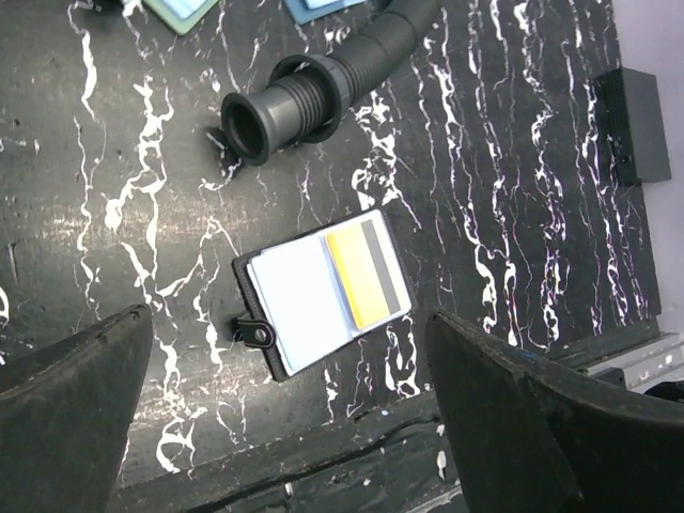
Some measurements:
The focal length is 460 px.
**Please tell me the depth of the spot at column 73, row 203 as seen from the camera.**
289 mm

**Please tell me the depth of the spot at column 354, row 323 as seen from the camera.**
397 mm

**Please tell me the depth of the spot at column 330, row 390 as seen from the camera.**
389 mm

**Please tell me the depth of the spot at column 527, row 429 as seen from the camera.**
89 mm

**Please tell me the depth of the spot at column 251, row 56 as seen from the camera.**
377 mm

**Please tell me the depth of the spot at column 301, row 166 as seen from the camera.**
394 mm

